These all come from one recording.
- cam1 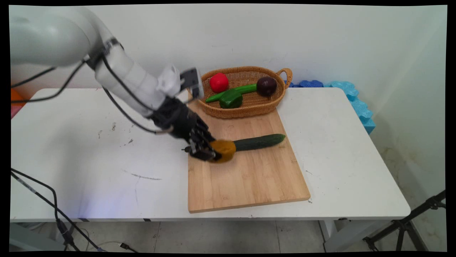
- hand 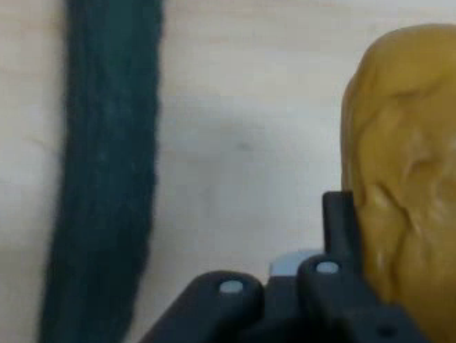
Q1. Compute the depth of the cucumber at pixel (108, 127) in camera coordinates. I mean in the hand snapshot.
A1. Roughly 31.3 centimeters.

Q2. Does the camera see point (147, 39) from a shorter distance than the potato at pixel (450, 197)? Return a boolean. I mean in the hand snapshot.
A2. False

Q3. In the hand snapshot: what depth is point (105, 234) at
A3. Roughly 31.1 centimeters.

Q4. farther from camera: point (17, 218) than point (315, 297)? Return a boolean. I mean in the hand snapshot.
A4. True

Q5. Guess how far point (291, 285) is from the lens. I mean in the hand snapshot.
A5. Roughly 15.5 centimeters.

